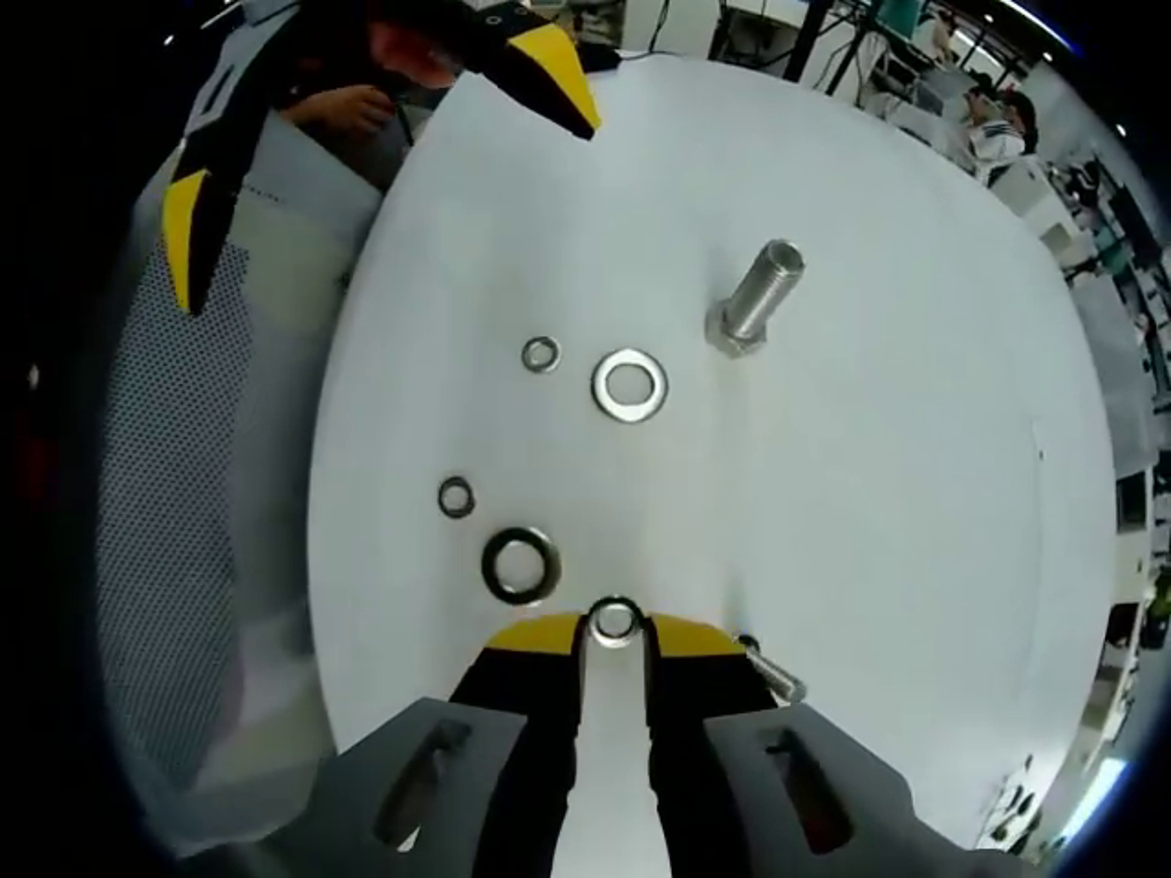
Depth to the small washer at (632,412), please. approx. 17.7 cm
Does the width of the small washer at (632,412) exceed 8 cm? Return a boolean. false
